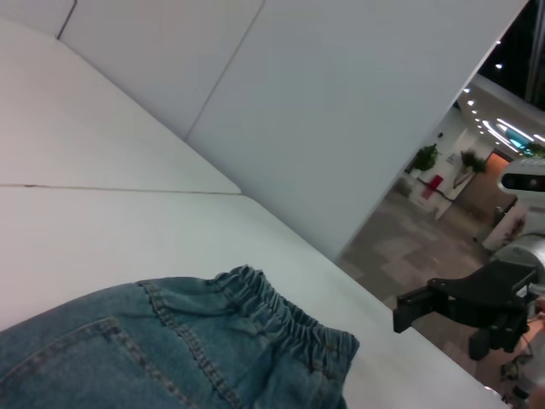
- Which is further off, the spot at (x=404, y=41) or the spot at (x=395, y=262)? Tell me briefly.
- The spot at (x=395, y=262), by depth.
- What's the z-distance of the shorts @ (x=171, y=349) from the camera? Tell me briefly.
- About 39.4 cm from the camera.
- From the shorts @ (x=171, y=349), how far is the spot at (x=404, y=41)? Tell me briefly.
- About 64.4 cm.
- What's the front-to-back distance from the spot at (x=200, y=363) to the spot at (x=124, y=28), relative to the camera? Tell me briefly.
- The gap is 67.6 cm.
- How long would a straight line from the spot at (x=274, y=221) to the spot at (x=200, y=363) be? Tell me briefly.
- Straight line: 49.9 cm.
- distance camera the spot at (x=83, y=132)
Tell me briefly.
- 74.4 cm from the camera.
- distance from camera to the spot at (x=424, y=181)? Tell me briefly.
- The depth is 591.0 cm.
